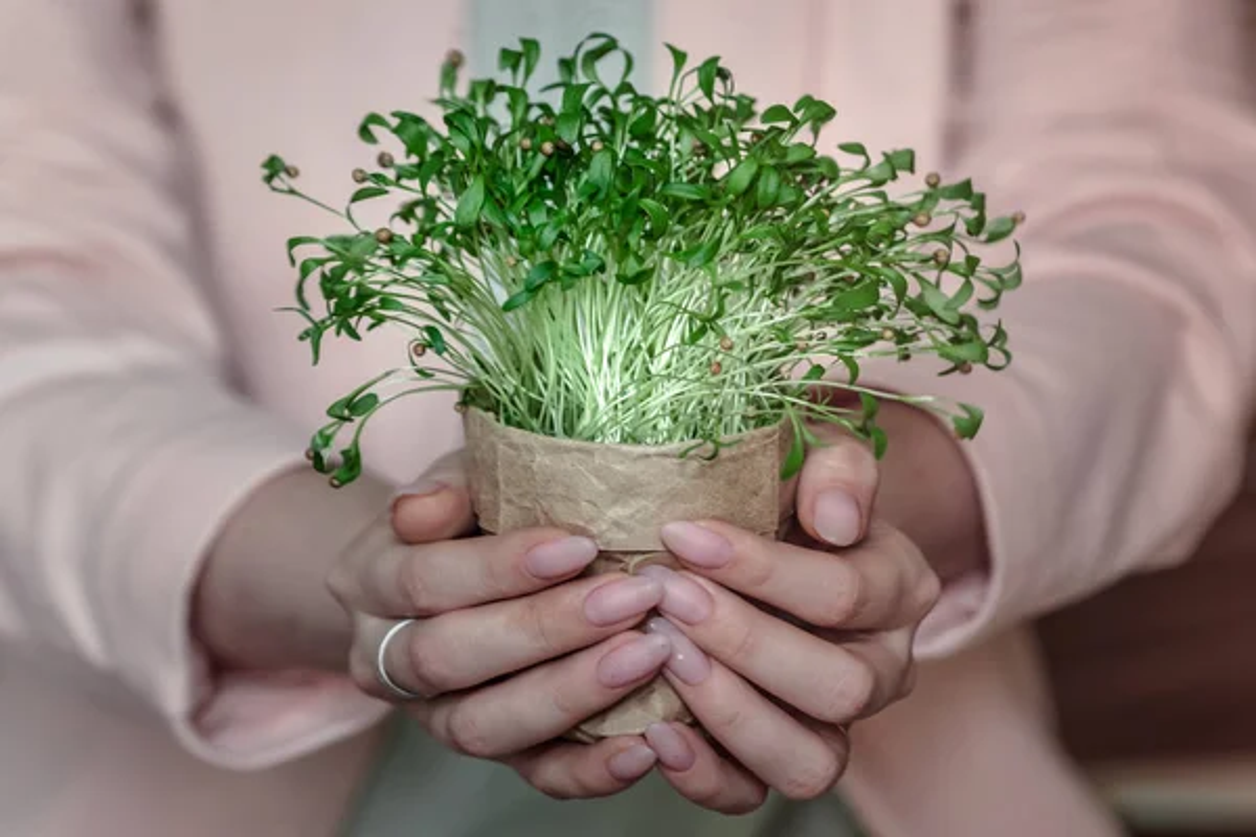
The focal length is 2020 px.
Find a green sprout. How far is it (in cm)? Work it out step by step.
Pixel: (645, 260)
Edge pixels: (287, 247), (1016, 279)
Span in the image = √((1016 − 287)² + (279 − 247)²) = 730 px
True span ≈ 14.2 cm
Depth = focal length × true span / span in the image = 2020 × 14.2 / 730 = 39.3 cm
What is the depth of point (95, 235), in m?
0.544
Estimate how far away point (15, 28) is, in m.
0.541
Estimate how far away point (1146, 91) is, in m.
0.563
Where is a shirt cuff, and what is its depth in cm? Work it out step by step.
Pixel: (172, 580)
Edge pixels: (168, 388), (248, 768)
Span in the image = √((248 − 168)² + (768 − 388)²) = 388 px
True span ≈ 9.3 cm
Depth = focal length × true span / span in the image = 2020 × 9.3 / 388 = 48.4 cm
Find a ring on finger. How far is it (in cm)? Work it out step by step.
Pixel: (384, 666)
Edge pixels: (390, 628), (396, 697)
Span in the image = √((396 − 390)² + (697 − 628)²) = 69 px
True span ≈ 1.5 cm
Depth = focal length × true span / span in the image = 2020 × 1.5 / 69 = 43.9 cm
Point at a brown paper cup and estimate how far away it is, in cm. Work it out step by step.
Pixel: (624, 511)
Edge pixels: (469, 469), (771, 536)
Span in the image = √((771 − 469)² + (536 − 469)²) = 309 px
True span ≈ 5.8 cm
Depth = focal length × true span / span in the image = 2020 × 5.8 / 309 = 37.9 cm
